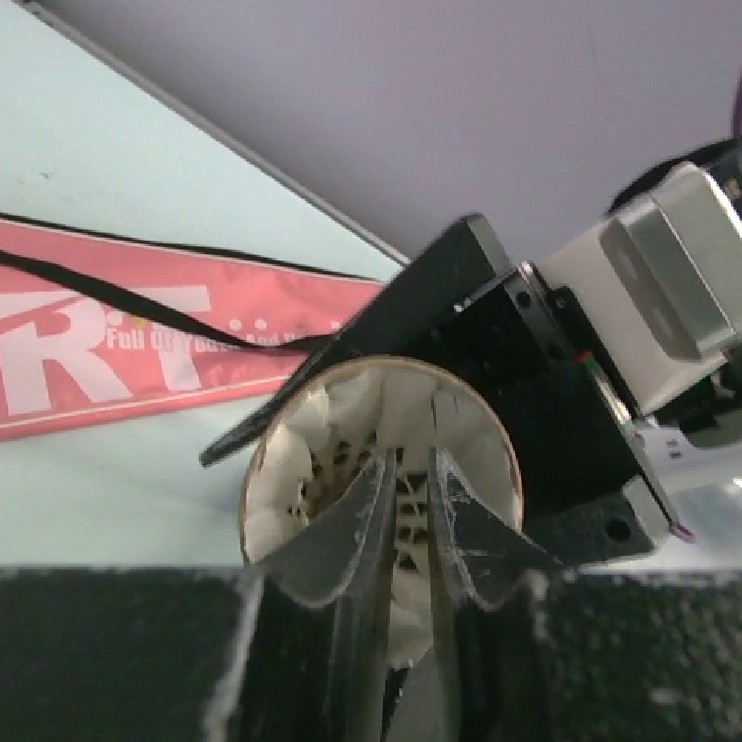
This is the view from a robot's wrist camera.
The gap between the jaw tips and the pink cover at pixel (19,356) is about 43.4 centimetres.
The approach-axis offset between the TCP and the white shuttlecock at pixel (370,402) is 0.6 centimetres.
